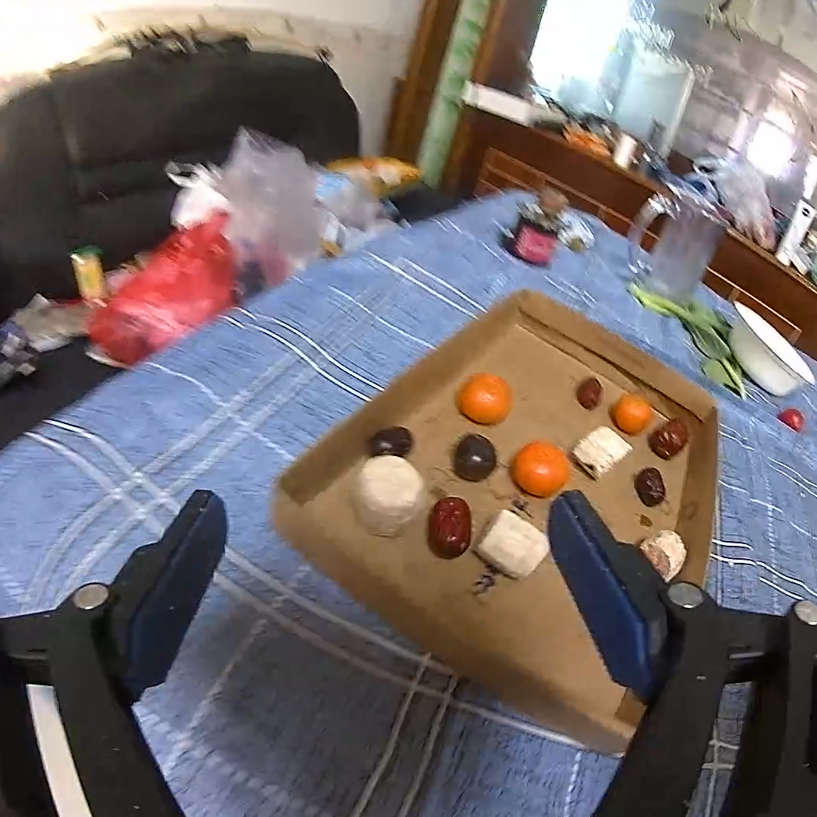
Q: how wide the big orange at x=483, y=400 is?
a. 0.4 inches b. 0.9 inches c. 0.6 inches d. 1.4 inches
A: d
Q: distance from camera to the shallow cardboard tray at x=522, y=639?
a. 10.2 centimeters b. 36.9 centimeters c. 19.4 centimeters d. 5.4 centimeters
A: c
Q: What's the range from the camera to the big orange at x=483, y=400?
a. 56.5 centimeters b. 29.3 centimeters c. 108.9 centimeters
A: b
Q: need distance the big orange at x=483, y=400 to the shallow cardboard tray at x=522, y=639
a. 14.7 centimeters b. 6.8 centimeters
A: a
